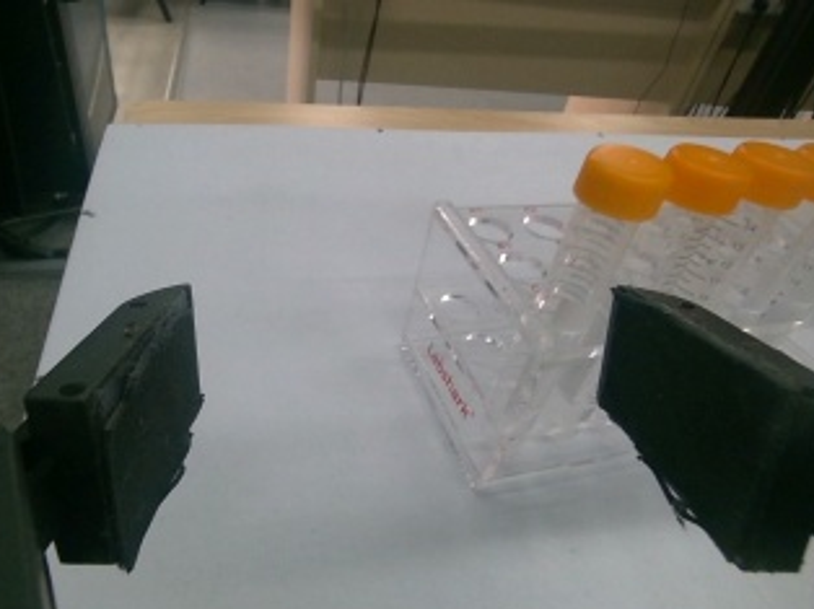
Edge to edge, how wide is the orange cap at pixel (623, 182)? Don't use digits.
nineteen millimetres

